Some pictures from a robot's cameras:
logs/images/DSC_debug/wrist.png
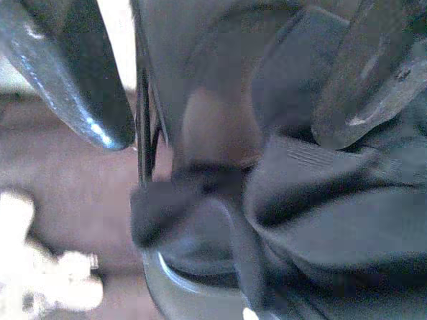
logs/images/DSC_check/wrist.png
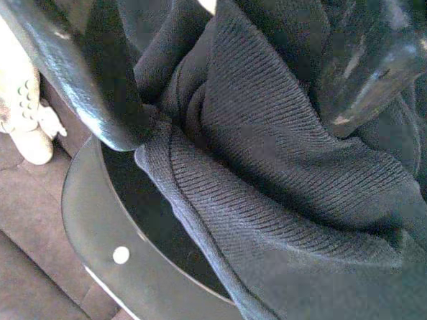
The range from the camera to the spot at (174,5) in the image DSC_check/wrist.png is 11.2 cm.
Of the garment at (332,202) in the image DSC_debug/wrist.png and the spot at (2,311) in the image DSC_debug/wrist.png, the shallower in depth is the garment at (332,202) in the image DSC_debug/wrist.png.
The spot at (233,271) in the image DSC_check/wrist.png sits 11.0 cm from the camera.
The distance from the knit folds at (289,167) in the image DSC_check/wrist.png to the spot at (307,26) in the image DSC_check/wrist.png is 4.3 cm.
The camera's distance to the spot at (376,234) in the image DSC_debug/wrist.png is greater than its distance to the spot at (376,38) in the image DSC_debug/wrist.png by 3.9 cm.
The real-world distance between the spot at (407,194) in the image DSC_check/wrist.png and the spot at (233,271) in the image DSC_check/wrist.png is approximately 6.6 cm.
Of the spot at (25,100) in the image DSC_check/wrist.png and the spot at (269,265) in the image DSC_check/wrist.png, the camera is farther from the spot at (25,100) in the image DSC_check/wrist.png.
